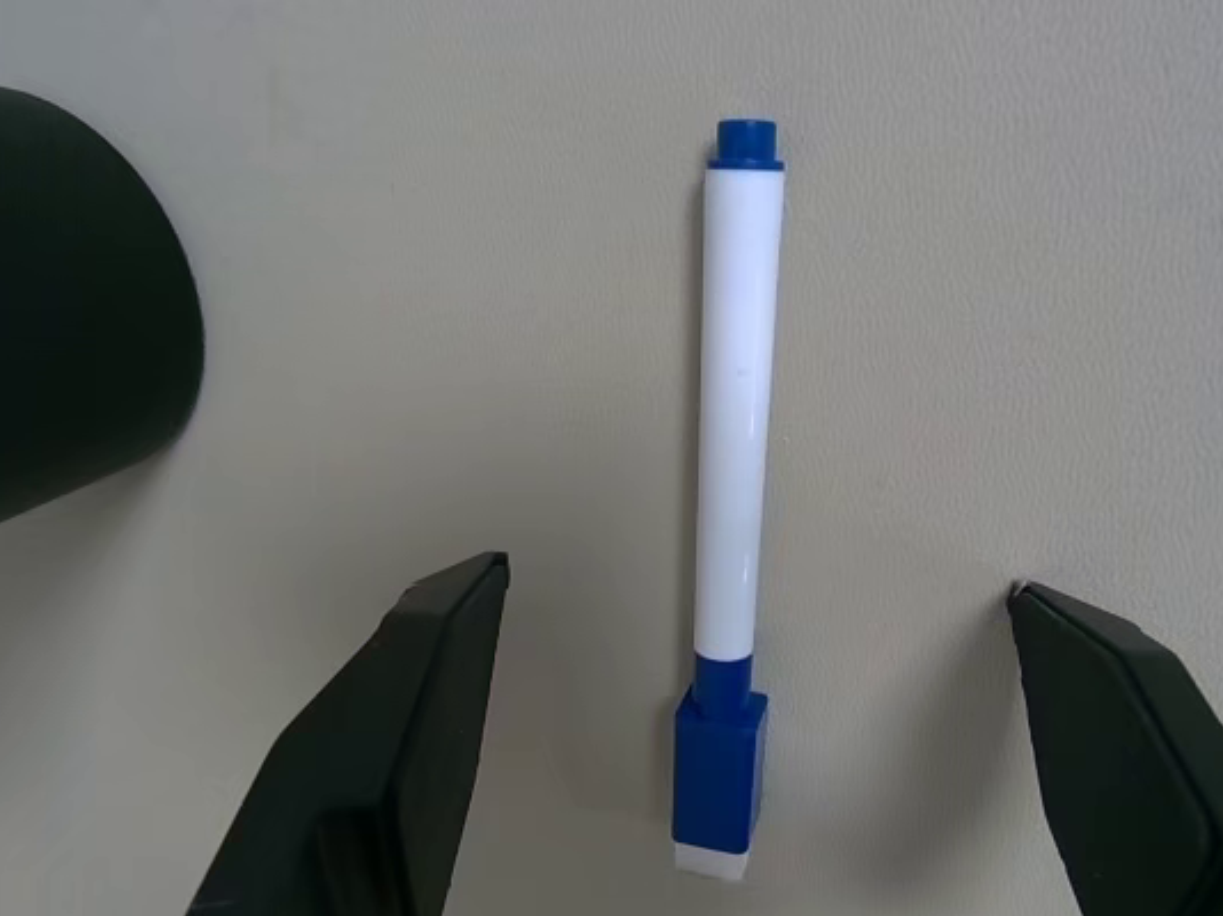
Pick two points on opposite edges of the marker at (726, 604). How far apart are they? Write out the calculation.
Real size ~ 11.6 cm
Edges: (712, 875), (753, 120)
Apparent size = sqrt((753 - 712)**2 + (875 - 120)**2) = 756 px
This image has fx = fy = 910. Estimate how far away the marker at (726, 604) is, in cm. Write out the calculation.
Depth = focal length * real size / apparent size = 910 * 11.6 / 756 = 14.0 cm
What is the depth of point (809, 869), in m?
0.16
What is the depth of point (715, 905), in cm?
16.6
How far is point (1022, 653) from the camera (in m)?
0.13
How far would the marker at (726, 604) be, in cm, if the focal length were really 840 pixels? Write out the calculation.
Depth = focal length * real size / apparent size = 840 * 11.6 / 756 = 12.9 cm
